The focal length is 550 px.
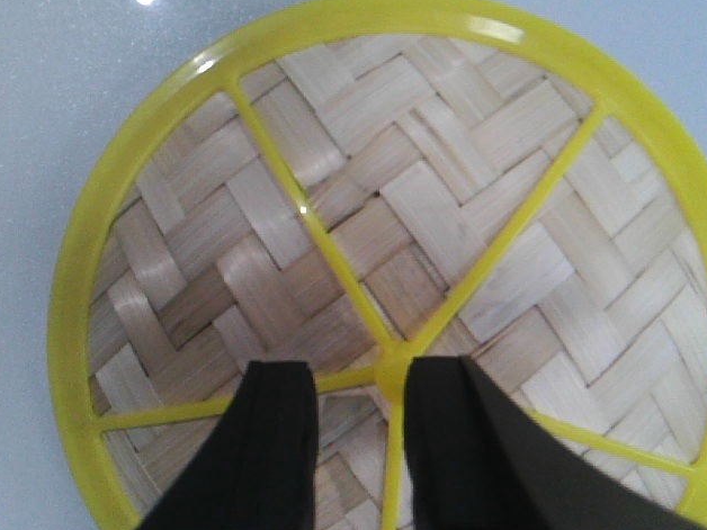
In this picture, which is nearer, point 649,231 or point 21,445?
point 649,231

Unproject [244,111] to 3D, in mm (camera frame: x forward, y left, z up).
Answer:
(165, 32, 46)

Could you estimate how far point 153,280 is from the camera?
166 millimetres

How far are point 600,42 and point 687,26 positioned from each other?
0.096 feet

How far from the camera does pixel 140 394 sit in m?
0.167

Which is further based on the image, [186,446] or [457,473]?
[186,446]

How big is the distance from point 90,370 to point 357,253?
0.091m

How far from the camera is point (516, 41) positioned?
0.166m

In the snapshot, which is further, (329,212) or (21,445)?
(21,445)

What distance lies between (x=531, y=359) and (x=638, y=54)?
0.112 m

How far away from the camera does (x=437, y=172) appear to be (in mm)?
157

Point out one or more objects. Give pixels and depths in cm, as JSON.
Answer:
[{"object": "lid", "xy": [378, 252], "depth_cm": 15.3}]

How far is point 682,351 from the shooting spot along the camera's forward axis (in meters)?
0.165

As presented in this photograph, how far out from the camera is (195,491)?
0.253 feet

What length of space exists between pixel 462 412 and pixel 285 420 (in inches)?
1.20

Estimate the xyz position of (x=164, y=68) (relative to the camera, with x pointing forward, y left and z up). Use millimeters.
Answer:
(190, 65, 68)

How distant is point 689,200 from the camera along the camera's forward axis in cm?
16.8

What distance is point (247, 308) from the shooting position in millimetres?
158
